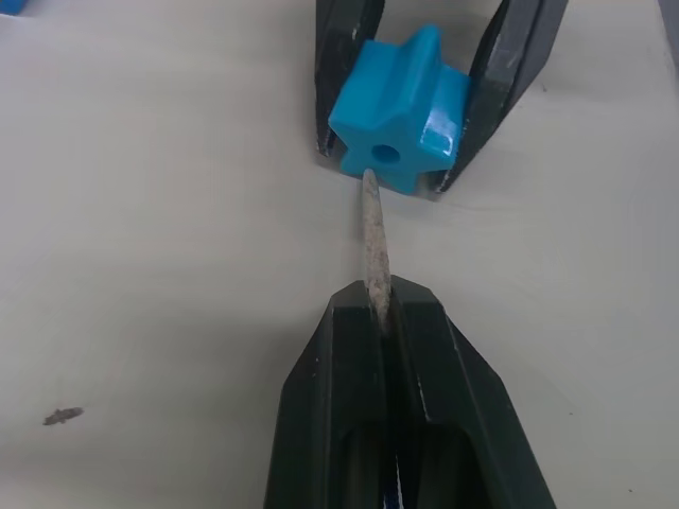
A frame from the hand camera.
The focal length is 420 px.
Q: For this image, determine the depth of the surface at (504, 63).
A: 9.4 centimeters
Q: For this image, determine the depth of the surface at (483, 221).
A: 11.4 centimeters
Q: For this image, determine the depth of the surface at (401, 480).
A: 6.5 centimeters
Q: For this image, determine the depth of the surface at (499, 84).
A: 9.5 centimeters
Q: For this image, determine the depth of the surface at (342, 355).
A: 6.3 centimeters
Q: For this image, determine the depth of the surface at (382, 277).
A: 8.6 centimeters
